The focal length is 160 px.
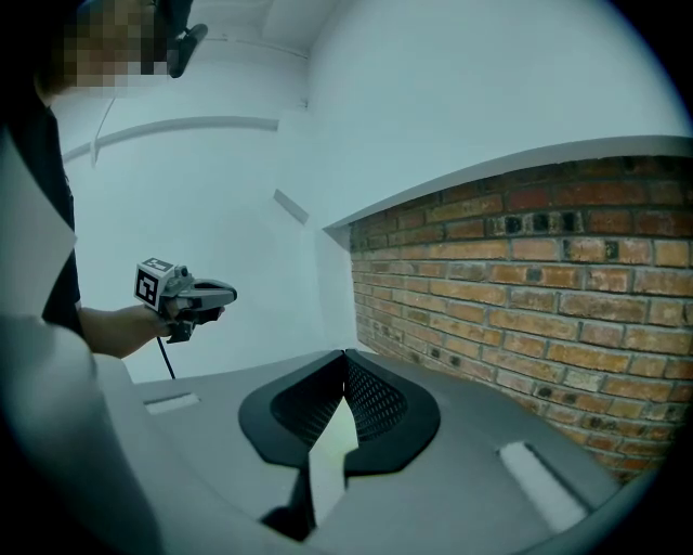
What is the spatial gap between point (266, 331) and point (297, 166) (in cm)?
91.4

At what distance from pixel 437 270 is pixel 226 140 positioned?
1246mm

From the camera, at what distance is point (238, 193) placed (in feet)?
2.388

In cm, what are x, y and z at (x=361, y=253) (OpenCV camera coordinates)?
(6.2, -9.9, 82.6)

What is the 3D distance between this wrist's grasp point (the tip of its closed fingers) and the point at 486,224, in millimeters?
466

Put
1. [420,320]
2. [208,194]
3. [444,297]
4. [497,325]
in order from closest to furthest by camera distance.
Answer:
[497,325] < [444,297] < [420,320] < [208,194]

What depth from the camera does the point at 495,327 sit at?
33.9cm

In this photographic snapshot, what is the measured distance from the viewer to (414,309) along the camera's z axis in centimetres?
58.2

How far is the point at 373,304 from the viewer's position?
78.8 cm

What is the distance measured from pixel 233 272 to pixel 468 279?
998mm

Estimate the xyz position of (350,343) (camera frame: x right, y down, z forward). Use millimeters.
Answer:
(8, 424, 935)

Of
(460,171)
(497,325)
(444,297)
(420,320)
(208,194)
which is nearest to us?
(460,171)

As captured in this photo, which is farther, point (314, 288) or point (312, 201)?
point (314, 288)

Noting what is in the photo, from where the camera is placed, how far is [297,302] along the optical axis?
3.005 ft

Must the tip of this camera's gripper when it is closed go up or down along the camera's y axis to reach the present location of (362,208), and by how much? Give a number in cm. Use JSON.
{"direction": "up", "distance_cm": 27.0}

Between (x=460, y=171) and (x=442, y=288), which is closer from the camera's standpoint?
(x=460, y=171)

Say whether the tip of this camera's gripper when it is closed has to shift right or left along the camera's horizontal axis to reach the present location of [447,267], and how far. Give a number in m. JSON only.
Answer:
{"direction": "right", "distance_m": 0.309}

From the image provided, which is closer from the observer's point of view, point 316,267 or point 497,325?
point 497,325

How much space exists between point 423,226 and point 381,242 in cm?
21.3

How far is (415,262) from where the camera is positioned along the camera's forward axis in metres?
0.558

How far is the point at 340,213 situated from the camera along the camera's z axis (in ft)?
2.117

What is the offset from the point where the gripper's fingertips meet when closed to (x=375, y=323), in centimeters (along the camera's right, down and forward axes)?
(13.8, 20.3, 68.5)

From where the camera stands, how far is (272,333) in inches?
33.51

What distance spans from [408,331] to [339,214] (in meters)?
0.555

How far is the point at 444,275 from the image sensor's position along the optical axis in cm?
46.8

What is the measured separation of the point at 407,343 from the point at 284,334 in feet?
2.224

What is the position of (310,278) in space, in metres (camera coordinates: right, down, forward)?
(-0.218, 0.031, 0.902)
